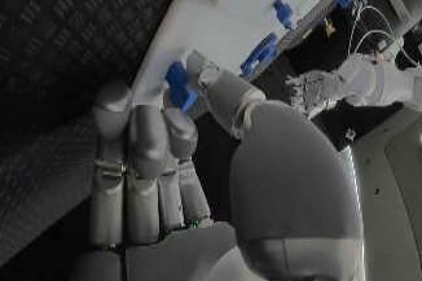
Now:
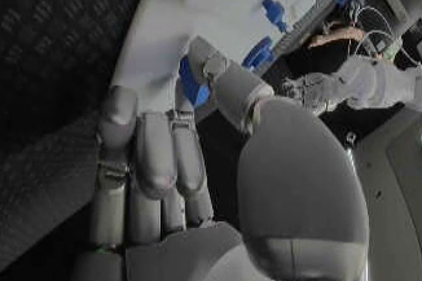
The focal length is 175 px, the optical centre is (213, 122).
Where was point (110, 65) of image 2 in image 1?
[140, 55]
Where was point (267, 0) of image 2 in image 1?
[277, 2]
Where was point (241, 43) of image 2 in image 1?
[249, 39]
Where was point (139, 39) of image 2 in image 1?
[169, 33]
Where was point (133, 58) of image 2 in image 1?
[162, 50]
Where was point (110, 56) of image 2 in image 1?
[141, 47]
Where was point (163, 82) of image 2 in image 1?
hidden
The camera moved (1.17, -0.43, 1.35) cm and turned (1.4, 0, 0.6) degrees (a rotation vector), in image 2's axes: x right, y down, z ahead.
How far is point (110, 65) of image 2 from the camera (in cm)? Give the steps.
Same point in image 1: (140, 55)
Lens distortion: too large to triangulate
Estimated depth ≈ 8.3 cm
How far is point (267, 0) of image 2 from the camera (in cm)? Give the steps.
Same point in image 1: (277, 2)
Lens distortion: too large to triangulate
Estimated depth ≈ 10.6 cm
